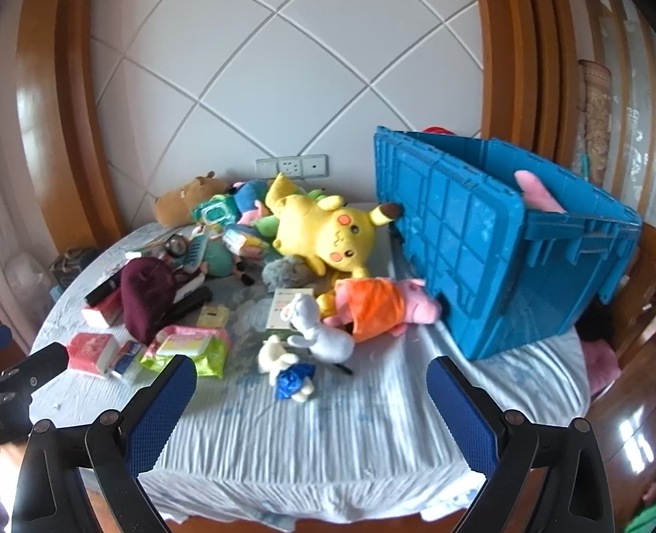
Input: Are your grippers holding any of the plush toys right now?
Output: No, both of your grippers are empty.
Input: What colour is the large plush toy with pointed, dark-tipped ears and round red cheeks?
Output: It is yellow.
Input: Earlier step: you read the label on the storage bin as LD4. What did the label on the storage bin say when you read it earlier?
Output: It said LD4.
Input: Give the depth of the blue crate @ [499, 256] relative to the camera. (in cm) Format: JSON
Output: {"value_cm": 27.9}
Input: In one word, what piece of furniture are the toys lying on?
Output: Bed
